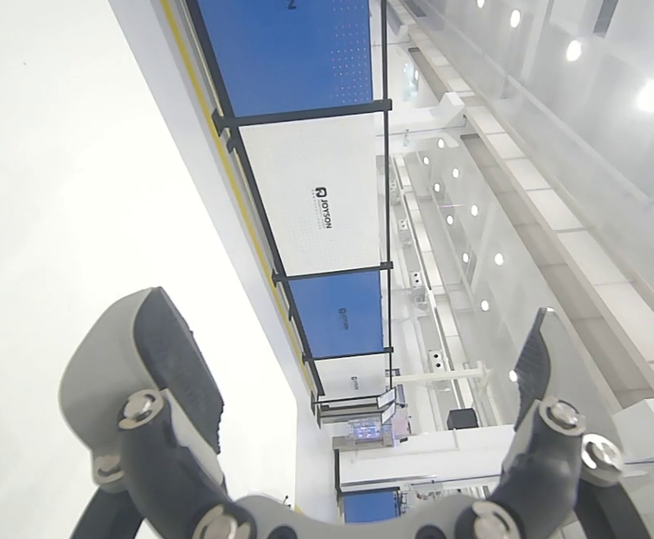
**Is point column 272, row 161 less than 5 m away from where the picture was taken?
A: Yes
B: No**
A

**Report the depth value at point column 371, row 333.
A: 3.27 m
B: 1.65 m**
A

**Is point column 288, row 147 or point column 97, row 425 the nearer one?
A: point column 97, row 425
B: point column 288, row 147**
A

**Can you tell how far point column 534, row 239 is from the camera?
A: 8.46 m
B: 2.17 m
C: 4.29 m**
C

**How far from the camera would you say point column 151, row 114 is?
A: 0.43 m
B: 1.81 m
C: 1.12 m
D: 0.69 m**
A

